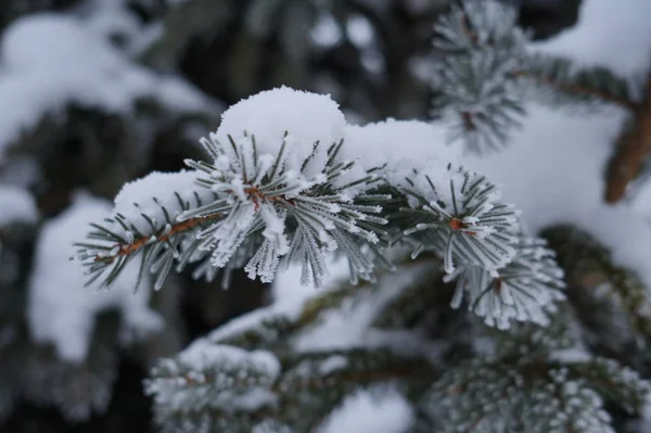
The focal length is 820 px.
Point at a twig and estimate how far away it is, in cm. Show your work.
Location: (158, 239)
Edges: (96, 260), (220, 214)
Span in pixels = sqrt((220 - 96)**2 + (260 - 214)**2) = 132 px
True span ~ 4.0 cm
Depth = focal length * true span / span in pixels = 820 * 4.0 / 132 = 24.8 cm
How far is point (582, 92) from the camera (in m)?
0.356
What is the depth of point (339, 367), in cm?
35.9
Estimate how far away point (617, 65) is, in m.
0.371
